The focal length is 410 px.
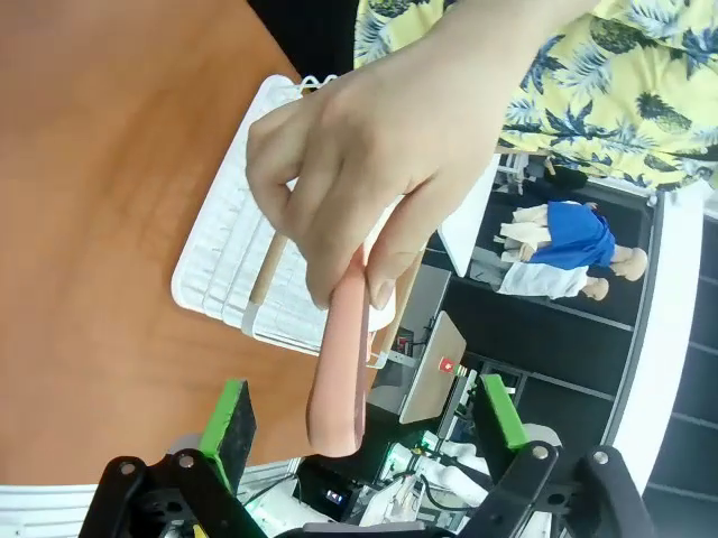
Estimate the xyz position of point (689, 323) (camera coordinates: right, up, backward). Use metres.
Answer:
(3.882, -0.565, -3.624)

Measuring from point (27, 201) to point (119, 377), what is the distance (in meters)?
0.219

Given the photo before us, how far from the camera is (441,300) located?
4.996 metres

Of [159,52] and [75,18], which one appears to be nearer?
[75,18]

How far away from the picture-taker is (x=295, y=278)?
648mm

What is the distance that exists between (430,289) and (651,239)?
9.408 ft

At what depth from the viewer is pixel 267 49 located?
0.446m

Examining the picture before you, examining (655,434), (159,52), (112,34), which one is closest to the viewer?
(112,34)

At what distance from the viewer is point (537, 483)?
8.6 centimetres

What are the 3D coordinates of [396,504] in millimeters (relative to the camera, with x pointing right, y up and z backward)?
(229, -1392, -2187)

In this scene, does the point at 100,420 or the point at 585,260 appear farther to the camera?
the point at 585,260

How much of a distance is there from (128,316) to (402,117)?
0.360 metres

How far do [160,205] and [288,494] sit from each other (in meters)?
0.860

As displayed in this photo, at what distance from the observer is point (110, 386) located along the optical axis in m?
0.375

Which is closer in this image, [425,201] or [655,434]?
[425,201]

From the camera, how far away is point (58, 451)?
1.041ft

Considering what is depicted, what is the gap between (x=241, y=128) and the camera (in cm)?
45.0

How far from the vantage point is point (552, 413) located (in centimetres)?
414.9

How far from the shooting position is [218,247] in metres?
0.474

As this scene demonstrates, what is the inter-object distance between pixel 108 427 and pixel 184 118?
353 mm

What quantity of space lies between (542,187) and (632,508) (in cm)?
458.9

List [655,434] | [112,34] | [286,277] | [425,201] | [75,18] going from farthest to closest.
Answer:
[655,434], [286,277], [112,34], [75,18], [425,201]

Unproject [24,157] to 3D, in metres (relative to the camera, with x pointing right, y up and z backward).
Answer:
(-0.271, 0.096, -0.239)
